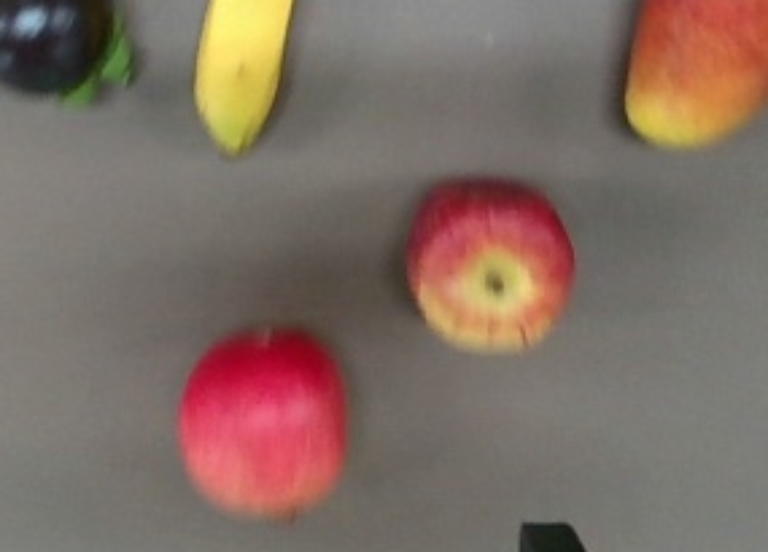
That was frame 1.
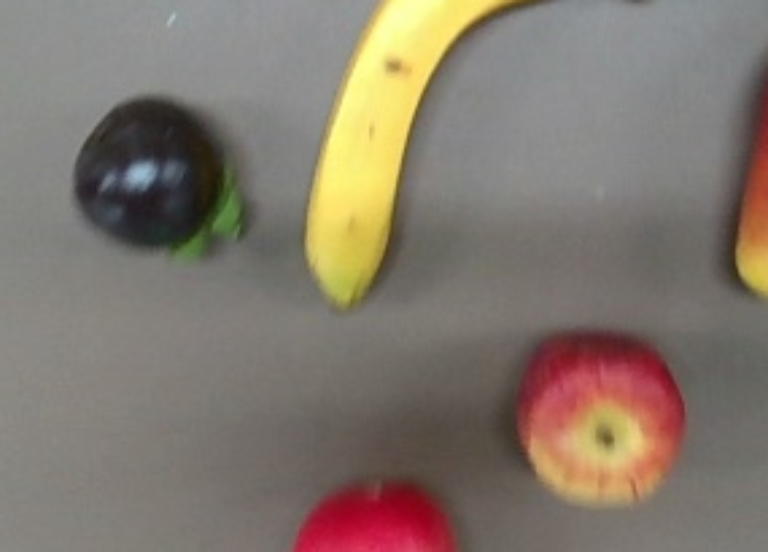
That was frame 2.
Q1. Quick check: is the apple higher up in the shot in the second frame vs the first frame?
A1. no

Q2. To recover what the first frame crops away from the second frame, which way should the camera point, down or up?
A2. up

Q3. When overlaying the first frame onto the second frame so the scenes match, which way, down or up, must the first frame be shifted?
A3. down

